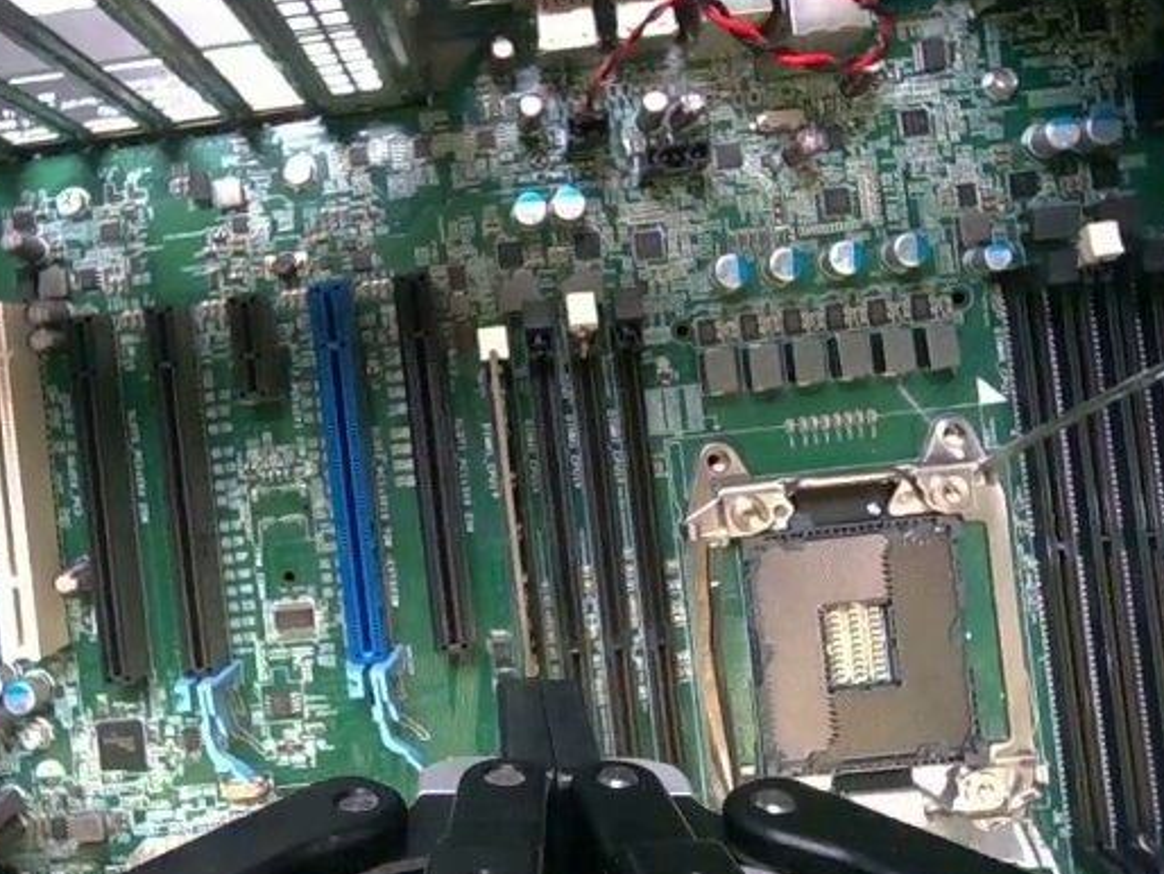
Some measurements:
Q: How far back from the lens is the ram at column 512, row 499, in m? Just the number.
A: 0.214
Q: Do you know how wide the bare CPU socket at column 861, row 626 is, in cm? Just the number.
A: 4.8
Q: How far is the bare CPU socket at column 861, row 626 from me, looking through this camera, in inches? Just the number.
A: 8.4
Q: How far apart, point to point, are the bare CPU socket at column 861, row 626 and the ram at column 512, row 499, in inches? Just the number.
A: 3.5
